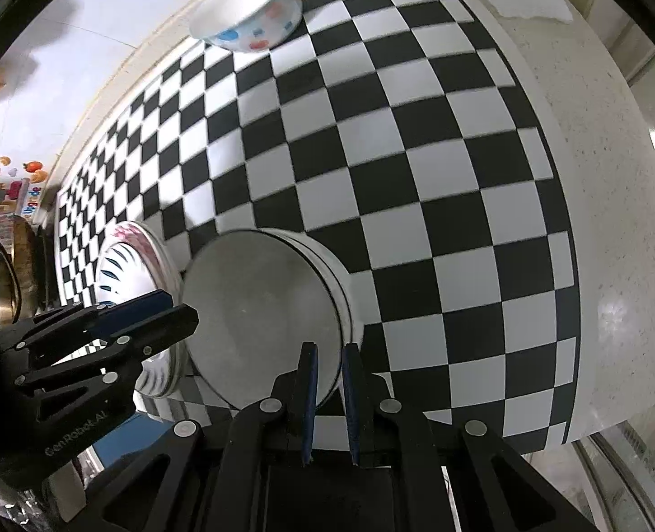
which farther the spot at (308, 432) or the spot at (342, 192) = spot at (342, 192)
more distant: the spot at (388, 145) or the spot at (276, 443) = spot at (388, 145)
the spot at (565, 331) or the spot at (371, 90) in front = spot at (565, 331)
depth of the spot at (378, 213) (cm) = 19
